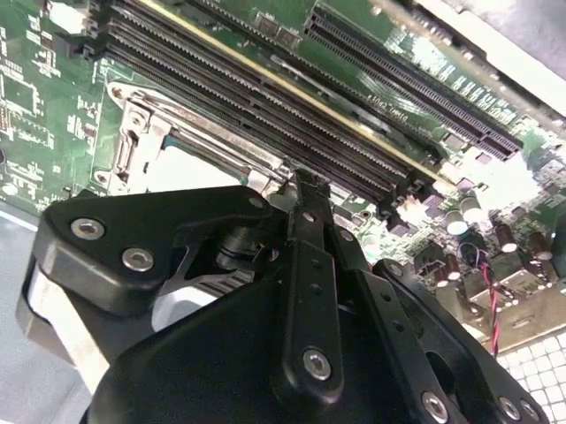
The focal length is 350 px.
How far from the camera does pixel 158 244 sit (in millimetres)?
75

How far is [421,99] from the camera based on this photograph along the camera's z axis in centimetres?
12.2

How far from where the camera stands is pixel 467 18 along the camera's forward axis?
0.054 meters

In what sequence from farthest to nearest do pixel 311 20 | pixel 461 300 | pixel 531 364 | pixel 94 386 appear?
pixel 461 300 > pixel 531 364 > pixel 311 20 > pixel 94 386

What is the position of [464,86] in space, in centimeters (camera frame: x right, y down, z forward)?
(6.6, -4.5, 12.5)

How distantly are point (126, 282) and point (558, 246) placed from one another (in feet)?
0.593

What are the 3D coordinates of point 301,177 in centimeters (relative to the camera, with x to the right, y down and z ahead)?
(0.8, -1.4, 14.8)

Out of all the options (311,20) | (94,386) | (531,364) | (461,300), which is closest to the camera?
(94,386)

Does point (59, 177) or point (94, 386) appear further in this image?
point (59, 177)

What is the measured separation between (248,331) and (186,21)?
0.110 m

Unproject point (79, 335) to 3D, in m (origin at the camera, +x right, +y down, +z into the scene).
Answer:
(-0.038, 0.023, 0.065)

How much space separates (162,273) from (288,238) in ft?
0.135

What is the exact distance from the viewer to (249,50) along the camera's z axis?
0.128 meters

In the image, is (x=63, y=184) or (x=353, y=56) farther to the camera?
(x=63, y=184)

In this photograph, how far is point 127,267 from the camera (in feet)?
0.219

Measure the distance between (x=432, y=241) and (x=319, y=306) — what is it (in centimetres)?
12.0

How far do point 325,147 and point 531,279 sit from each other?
0.372 feet

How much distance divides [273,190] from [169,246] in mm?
94

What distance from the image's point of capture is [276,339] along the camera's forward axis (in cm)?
6.8

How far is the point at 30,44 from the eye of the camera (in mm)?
145

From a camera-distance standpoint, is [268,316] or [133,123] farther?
[133,123]

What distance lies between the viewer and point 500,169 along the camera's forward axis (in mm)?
143

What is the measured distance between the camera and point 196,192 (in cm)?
9.9
